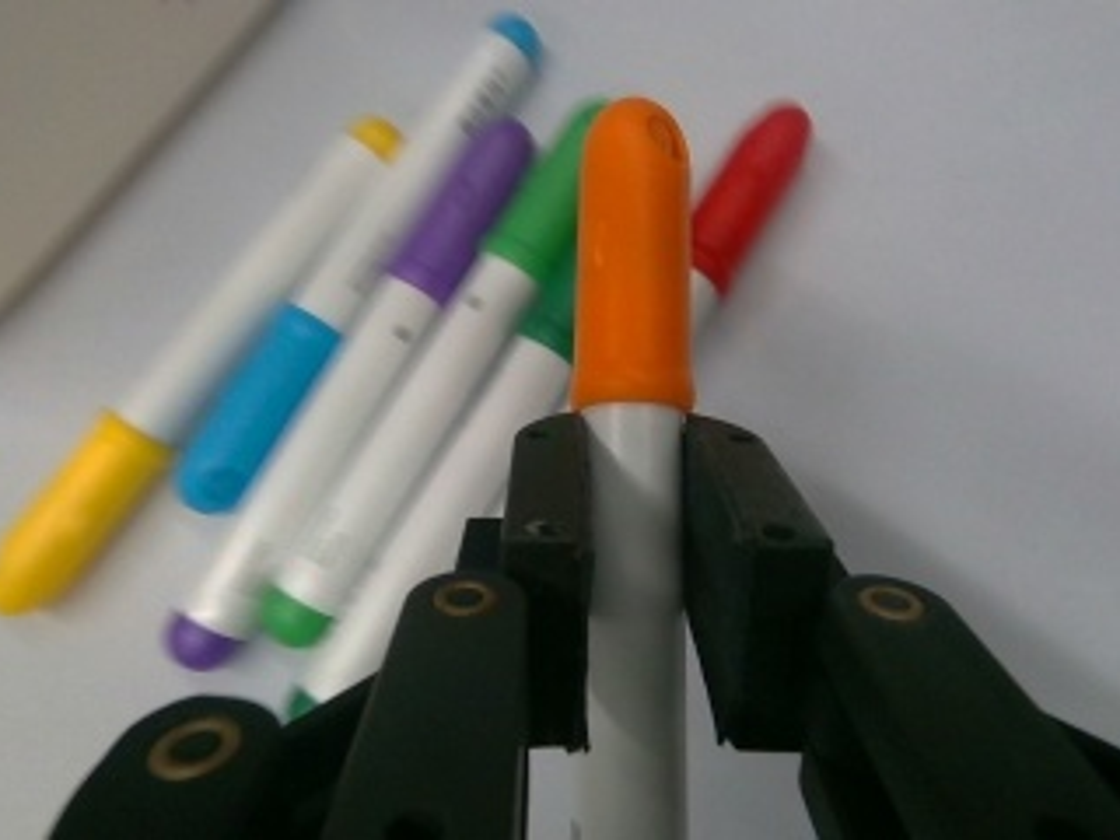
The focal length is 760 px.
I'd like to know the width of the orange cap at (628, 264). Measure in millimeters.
16 millimeters.
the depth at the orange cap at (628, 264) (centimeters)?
10.5 centimeters.
